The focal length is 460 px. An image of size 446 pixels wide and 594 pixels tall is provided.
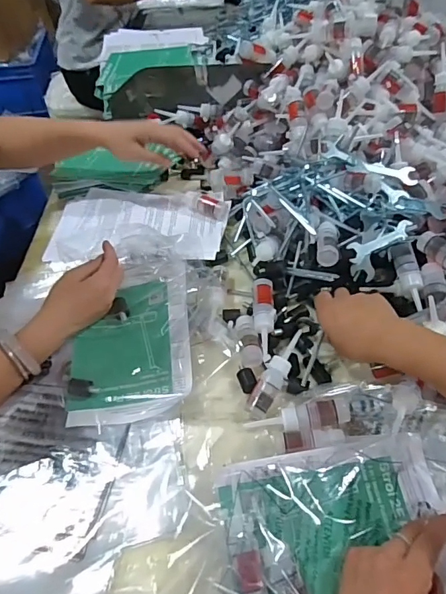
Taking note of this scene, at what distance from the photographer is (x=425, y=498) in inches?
17.42

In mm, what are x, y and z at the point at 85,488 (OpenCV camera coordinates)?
(-140, 194, 465)

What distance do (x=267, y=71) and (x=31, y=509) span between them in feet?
2.440

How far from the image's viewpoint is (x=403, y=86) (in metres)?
0.719

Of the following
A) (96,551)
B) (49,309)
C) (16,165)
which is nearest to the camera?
(96,551)

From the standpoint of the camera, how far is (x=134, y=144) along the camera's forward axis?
672mm

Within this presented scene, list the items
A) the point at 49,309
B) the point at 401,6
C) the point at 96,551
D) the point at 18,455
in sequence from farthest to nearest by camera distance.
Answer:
the point at 401,6
the point at 49,309
the point at 18,455
the point at 96,551

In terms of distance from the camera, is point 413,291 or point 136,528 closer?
point 136,528

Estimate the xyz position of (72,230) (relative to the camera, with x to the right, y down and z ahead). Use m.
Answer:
(-0.241, -0.106, 0.734)

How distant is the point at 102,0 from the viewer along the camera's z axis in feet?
3.777

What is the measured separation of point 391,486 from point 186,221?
0.461m

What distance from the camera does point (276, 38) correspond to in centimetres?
81.6

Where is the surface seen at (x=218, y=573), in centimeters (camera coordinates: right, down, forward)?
(-0.4, 24.2, 40.2)

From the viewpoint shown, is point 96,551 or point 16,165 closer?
point 96,551

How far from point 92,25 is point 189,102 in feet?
2.390

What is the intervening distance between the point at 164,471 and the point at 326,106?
56.9 cm

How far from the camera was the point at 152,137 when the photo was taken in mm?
672

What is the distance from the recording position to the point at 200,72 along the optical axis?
2.681ft

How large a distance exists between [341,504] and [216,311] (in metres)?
0.255

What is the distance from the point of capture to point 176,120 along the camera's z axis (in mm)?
844

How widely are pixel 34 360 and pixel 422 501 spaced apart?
43.4 centimetres

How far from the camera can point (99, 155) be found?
785 millimetres

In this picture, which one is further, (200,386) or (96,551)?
(200,386)
